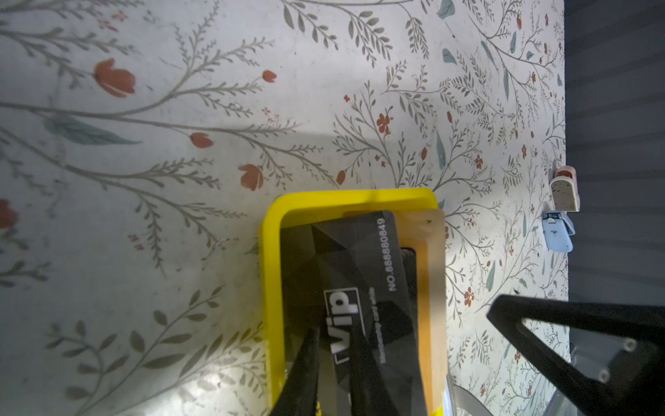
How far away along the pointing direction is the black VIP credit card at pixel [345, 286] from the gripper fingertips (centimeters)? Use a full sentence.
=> The axial distance from the jaws to the black VIP credit card at pixel [345, 286] is 1.3 cm.
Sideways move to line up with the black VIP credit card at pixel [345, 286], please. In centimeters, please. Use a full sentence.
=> Measured sideways from the fingers, the position of the black VIP credit card at pixel [345, 286] is 0.6 cm to the right.
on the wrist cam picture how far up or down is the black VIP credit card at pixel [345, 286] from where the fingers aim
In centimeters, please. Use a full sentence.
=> The gripper's vertical error to the black VIP credit card at pixel [345, 286], expressed in its own frame, is 1.6 cm up.
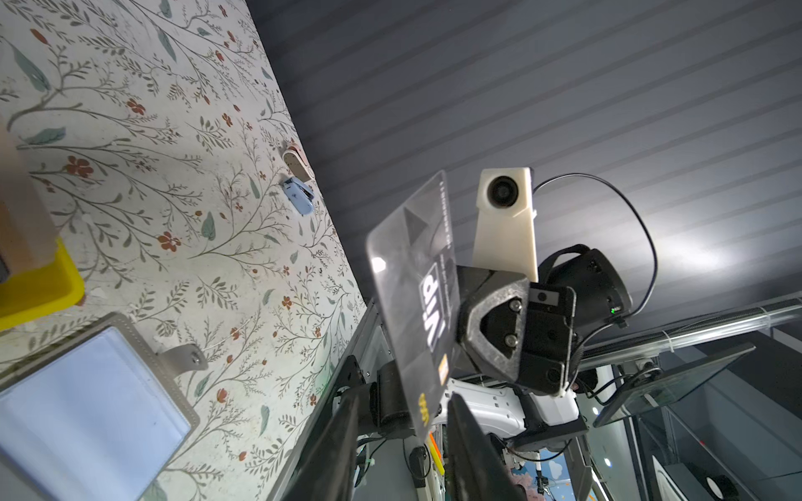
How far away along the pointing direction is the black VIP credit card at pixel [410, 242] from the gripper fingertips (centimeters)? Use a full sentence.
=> The axial distance from the jaws to the black VIP credit card at pixel [410, 242] is 1.4 cm.
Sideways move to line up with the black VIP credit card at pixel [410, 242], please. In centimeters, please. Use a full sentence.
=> Measured sideways from the fingers, the position of the black VIP credit card at pixel [410, 242] is 0.4 cm to the right.
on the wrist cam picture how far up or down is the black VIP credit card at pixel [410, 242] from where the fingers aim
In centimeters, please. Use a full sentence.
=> The gripper's vertical error to the black VIP credit card at pixel [410, 242], expressed in its own frame, is 5.2 cm up.
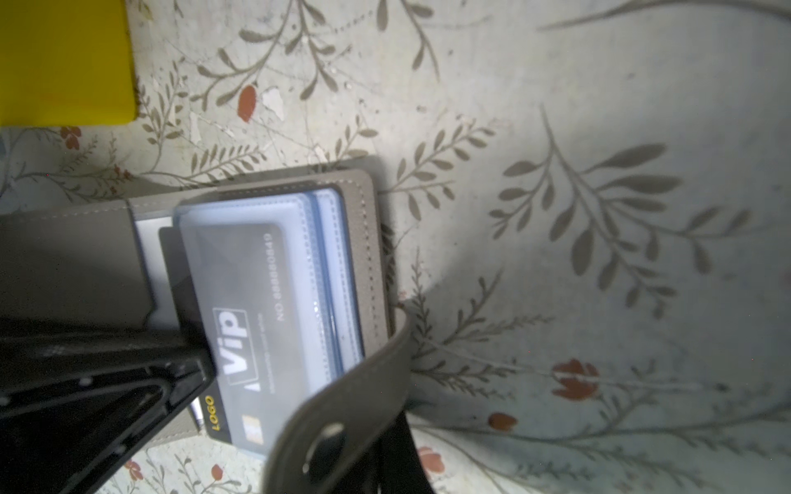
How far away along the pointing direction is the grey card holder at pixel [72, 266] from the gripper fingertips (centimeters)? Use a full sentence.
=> The axial distance from the jaws to the grey card holder at pixel [72, 266] is 2.6 cm.
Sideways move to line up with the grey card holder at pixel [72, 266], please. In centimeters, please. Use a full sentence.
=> Measured sideways from the fingers, the position of the grey card holder at pixel [72, 266] is 11.2 cm to the left.
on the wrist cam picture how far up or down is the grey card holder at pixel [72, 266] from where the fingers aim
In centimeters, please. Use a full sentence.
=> The gripper's vertical error to the grey card holder at pixel [72, 266], expressed in its own frame, is 3.4 cm up.
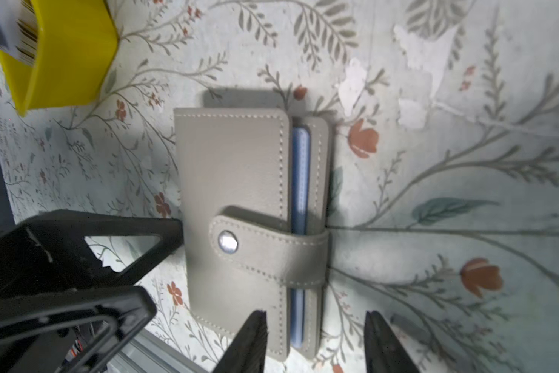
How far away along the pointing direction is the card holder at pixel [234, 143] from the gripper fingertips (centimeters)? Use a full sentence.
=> The axial distance from the jaws to the card holder at pixel [234, 143] is 3.8 cm.
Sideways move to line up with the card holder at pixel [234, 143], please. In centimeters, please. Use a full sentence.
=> Measured sideways from the fingers, the position of the card holder at pixel [234, 143] is 3.2 cm to the left.
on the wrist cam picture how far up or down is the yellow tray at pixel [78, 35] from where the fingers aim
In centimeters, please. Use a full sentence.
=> The gripper's vertical error to the yellow tray at pixel [78, 35], expressed in its own frame, is 9.2 cm up.
